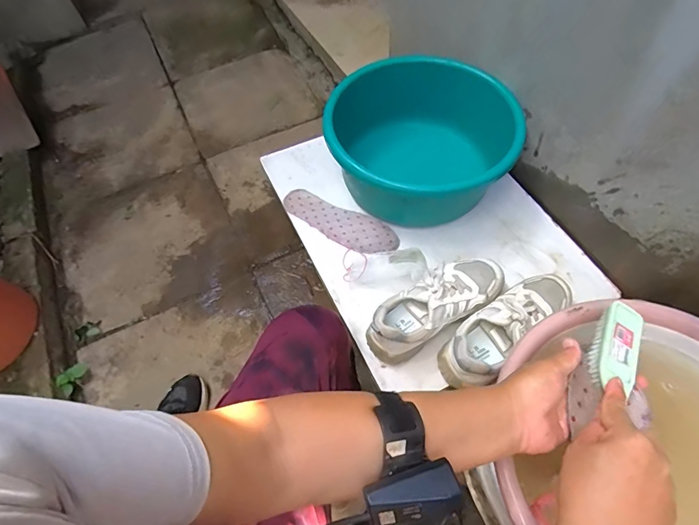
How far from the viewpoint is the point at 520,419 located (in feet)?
1.218

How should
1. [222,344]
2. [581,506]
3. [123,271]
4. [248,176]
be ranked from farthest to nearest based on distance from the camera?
[248,176]
[123,271]
[222,344]
[581,506]

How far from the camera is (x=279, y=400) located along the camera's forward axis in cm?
34.4

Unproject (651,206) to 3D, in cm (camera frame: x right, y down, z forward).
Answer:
(44.2, -8.1, 61.4)

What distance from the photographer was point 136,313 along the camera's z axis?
1.149 meters

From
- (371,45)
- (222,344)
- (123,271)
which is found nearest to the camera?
(222,344)

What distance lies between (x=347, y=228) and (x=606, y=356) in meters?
0.490

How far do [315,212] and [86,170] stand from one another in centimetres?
102.2

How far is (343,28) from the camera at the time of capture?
1.678 m

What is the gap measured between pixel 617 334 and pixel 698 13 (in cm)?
37.0

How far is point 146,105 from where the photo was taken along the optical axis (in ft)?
5.280

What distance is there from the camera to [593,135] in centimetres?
65.6

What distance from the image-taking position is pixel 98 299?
116.5cm

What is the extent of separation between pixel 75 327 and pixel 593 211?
1.249 metres

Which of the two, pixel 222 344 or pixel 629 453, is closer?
pixel 629 453

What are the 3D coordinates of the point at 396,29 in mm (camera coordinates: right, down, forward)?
(131, -653, 1180)

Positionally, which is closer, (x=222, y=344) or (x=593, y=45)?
(x=593, y=45)

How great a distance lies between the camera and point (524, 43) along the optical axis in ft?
2.418

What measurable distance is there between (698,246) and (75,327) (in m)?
1.346

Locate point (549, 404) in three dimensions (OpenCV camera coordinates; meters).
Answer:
(0.181, 0.128, 0.381)

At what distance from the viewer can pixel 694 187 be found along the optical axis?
1.779 feet

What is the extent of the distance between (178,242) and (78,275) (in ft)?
0.946

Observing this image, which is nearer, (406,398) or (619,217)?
(406,398)
